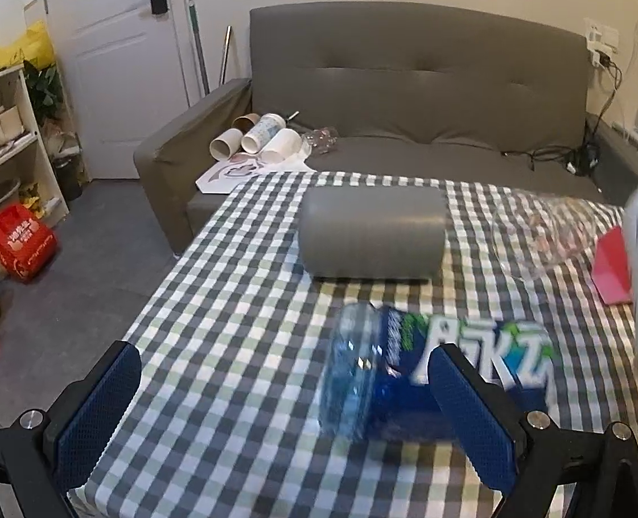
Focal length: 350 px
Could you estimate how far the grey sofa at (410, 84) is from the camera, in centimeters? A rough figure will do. ~96 centimeters
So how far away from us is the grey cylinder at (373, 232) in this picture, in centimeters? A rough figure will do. ~23 centimeters
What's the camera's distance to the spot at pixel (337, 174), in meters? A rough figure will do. ~0.41 meters
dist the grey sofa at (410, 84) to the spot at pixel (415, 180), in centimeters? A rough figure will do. ~73 centimeters
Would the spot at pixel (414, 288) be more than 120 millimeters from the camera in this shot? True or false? True
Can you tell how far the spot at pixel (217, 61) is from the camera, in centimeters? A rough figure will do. ~115 centimeters
